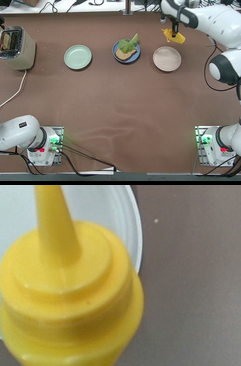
- the yellow sauce bottle seen at (68, 296) range from camera: 0.090m
- lens-to-surface at (116, 189) distance: 0.268m
- 3D distance between the yellow sauce bottle seen at (68, 296) and the surface at (16, 267): 0.017m
- straight-line distance the surface at (116, 189) to the surface at (77, 197): 0.034m
